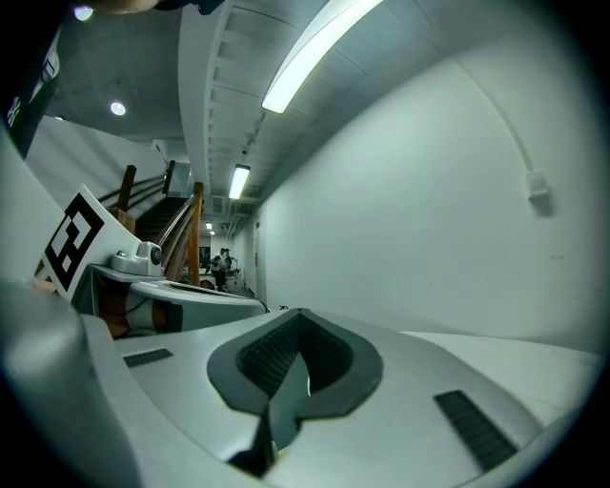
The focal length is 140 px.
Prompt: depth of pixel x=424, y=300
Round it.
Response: 57 cm

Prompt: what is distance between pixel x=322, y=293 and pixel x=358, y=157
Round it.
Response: 116 cm

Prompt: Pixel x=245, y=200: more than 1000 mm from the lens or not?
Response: yes

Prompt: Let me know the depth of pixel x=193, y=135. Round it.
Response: 113 cm

